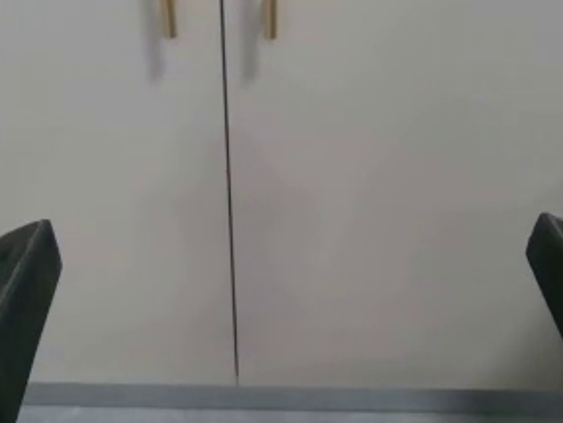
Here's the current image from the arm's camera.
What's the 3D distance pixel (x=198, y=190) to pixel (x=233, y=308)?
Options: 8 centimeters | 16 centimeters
16 centimeters
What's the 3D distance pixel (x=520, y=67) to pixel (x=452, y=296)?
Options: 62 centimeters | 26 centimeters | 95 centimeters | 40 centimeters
26 centimeters
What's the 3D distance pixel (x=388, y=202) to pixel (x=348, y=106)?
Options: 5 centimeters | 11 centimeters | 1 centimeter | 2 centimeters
11 centimeters
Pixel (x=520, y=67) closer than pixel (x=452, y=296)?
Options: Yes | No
Yes
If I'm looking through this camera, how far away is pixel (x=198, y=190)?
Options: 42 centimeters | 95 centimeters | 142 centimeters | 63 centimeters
63 centimeters
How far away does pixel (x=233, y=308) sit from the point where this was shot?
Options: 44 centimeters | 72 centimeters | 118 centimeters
72 centimeters
